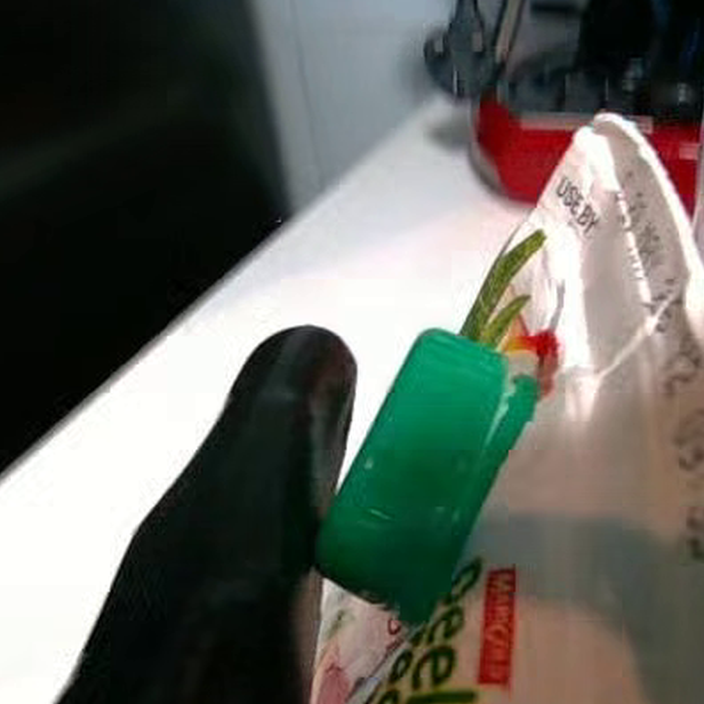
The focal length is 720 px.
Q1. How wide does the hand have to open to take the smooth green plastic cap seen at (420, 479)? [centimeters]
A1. Roughly 1.5 cm.

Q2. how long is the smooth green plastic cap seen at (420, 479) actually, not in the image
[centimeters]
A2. Roughly 3.2 cm.

